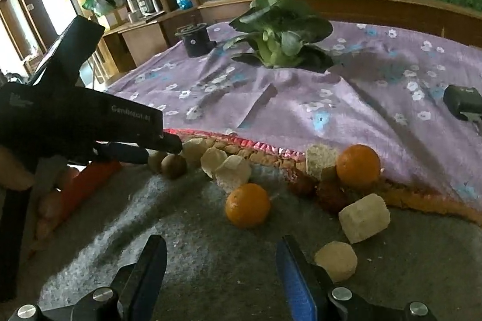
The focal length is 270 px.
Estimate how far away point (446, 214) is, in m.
0.15
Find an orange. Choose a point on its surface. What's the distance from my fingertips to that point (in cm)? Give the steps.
Where the fingertips would meet: at (220, 248), depth ≈ 12.9 cm
Orange: at (247, 205), depth ≈ 18.7 cm
Ahead = object depth − fingertip depth = 18.7 − 12.9 = 5.8 cm
Right of the fingertips ≈ 2.0 cm
Down from the fingertips ≈ -1.4 cm
Total distance = √(ahead² + right² + down²) = √(5.8² + 2.0² + (-1.4)²) = 6.3 cm
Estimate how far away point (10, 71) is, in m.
3.29
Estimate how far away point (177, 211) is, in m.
0.23
